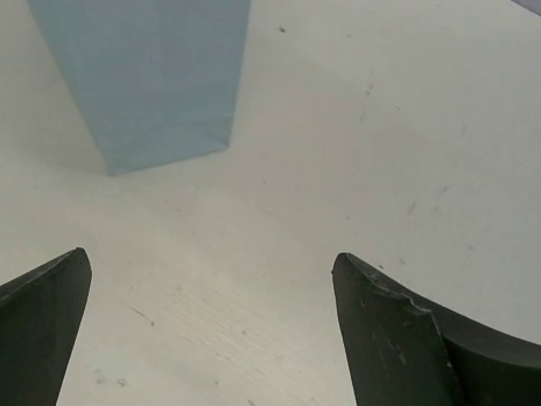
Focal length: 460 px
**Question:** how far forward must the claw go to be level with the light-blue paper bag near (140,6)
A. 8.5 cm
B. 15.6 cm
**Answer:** B

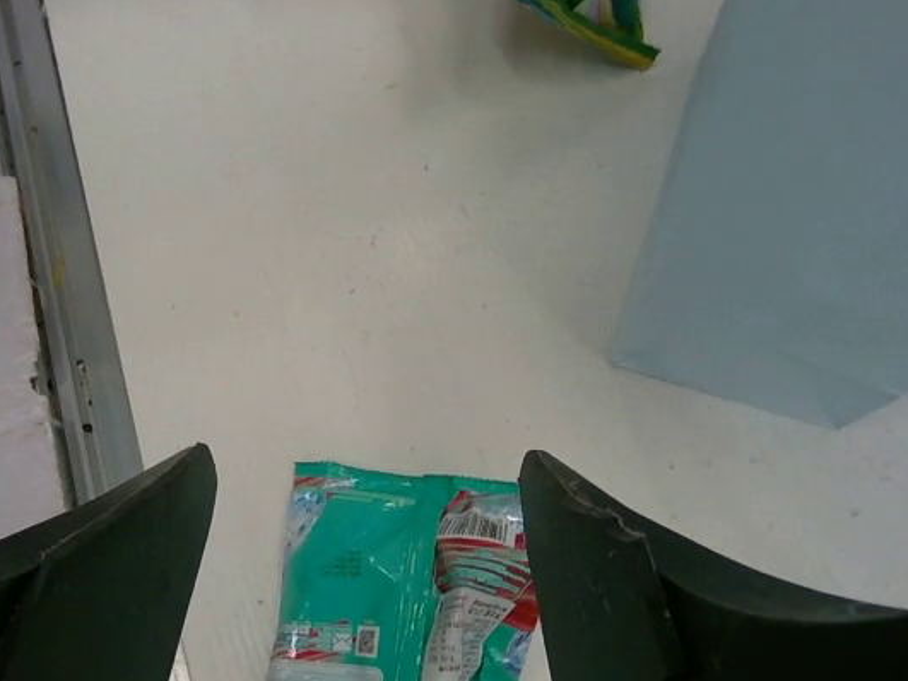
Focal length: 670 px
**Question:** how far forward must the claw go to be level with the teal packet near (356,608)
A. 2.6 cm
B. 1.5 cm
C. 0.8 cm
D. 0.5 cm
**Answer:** A

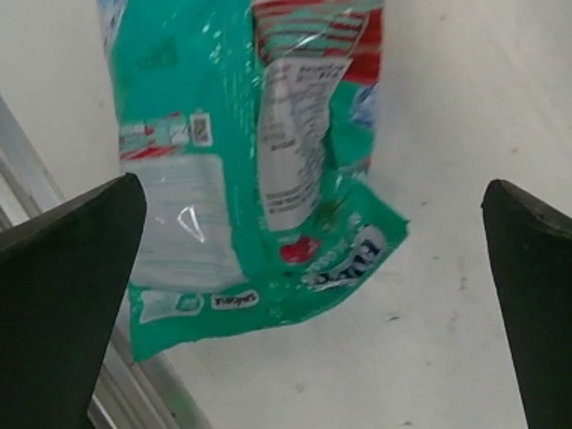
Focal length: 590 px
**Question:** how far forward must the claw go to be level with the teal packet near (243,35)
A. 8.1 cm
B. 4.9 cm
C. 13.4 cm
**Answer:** A

